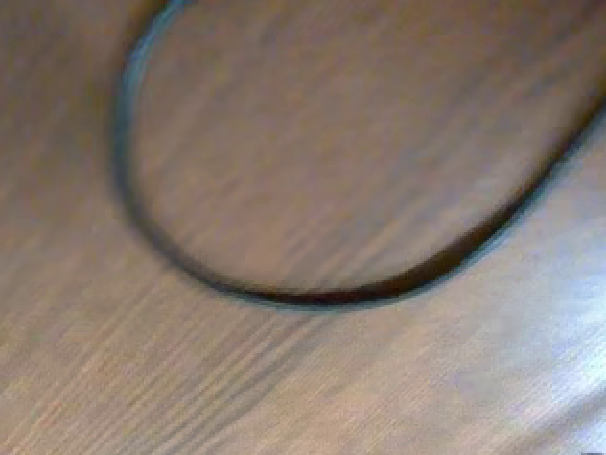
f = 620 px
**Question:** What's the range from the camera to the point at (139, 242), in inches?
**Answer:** 9.7 in

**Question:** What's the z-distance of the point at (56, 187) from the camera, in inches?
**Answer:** 9.6 in

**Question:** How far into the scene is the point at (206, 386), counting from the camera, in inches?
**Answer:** 10.0 in

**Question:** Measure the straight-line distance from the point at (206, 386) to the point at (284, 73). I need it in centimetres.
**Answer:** 12.9 cm

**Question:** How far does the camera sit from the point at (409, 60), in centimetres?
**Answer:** 23.3 cm

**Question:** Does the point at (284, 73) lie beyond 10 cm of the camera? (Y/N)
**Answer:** Y

